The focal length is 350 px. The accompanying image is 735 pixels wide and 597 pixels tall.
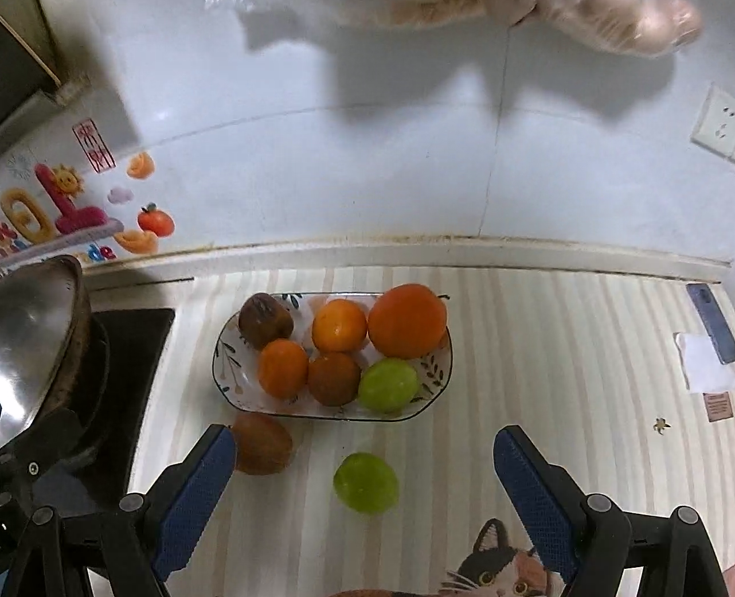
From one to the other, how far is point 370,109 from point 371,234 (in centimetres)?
17.8

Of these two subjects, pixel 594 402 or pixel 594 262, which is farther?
pixel 594 262

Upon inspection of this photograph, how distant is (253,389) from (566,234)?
0.451m

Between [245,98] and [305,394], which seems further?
[305,394]

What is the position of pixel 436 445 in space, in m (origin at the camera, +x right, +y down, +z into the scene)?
(0.072, 0.151, 0.339)

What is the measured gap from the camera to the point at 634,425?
31.8 cm

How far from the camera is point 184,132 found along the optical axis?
0.324 metres

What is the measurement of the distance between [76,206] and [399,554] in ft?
2.053

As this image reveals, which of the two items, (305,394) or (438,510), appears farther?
(305,394)

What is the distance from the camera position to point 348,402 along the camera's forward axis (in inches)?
14.04

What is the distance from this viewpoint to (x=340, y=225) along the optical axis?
17.59 inches

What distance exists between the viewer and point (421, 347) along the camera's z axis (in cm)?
35.2

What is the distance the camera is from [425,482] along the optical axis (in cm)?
31.6

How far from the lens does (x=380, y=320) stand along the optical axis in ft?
1.189

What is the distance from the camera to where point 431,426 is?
0.352 meters

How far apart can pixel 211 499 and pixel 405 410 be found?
0.277m

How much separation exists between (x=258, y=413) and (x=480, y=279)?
32.7cm

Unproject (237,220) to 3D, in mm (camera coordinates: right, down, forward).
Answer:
(-171, -106, 440)

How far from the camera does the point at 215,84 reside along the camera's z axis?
0.282 meters

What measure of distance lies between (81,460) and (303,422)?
1.103 ft

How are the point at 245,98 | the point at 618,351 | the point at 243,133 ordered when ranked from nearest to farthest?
the point at 245,98
the point at 243,133
the point at 618,351

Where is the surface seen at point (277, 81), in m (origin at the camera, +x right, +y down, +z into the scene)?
(-0.084, -0.210, 0.287)

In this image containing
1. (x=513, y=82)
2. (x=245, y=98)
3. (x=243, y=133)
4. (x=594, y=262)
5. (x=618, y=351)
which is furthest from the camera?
(x=594, y=262)
